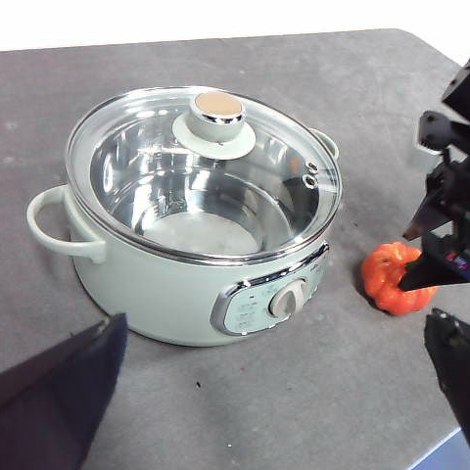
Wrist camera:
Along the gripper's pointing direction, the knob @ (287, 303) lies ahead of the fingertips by 8.9 in.
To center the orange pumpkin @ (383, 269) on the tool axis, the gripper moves 4.5 in to the right and 5.2 in down.
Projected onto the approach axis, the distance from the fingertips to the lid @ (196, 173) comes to 14.9 in.
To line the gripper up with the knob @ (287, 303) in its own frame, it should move 0.3 in to the right and 4.6 in down.
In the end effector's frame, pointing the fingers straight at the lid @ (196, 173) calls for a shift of 3.6 in to the left and 1.5 in down.
